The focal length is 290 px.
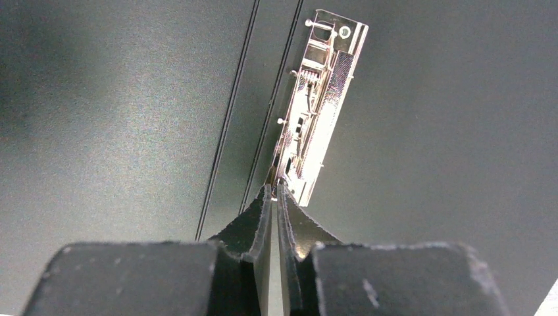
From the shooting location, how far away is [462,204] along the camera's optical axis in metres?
0.18

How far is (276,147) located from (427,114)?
87mm

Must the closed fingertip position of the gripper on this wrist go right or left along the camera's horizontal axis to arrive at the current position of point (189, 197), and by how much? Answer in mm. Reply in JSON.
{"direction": "left", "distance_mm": 47}

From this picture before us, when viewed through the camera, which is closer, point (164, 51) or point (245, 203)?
point (164, 51)

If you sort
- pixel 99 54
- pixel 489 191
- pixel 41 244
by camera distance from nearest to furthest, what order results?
pixel 99 54 → pixel 41 244 → pixel 489 191

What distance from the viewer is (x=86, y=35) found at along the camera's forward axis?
12.9 cm

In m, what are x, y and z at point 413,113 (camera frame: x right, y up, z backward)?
(0.076, 0.026, -0.159)

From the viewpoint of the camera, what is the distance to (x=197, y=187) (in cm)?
15.5

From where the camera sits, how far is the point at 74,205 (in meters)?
0.15

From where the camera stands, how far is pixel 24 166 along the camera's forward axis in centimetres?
14.1

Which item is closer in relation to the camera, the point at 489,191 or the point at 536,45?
the point at 536,45

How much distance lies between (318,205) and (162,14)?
0.13 meters

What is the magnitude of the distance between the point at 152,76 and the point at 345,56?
0.10m

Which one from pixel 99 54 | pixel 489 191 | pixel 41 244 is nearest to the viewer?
pixel 99 54

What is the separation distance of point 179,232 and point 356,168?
10.8cm

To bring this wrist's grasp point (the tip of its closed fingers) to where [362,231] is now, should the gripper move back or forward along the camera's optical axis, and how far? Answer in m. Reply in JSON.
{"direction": "forward", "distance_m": 0.027}

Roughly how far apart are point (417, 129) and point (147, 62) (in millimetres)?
147

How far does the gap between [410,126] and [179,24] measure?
0.13m

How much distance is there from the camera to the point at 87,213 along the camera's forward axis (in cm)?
15.2

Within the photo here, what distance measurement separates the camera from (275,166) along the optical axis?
156 millimetres

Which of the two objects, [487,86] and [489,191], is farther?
[489,191]

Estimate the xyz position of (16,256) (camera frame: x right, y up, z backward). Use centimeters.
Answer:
(-14.2, -5.3, -15.4)

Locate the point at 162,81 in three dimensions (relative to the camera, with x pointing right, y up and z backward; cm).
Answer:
(-5.6, 3.8, -13.8)

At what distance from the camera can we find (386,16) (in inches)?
5.61

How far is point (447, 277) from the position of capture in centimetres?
3.1

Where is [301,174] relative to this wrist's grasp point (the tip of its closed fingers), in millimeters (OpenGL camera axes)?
(14, 9, -7)

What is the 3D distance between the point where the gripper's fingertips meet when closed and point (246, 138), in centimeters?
3.2
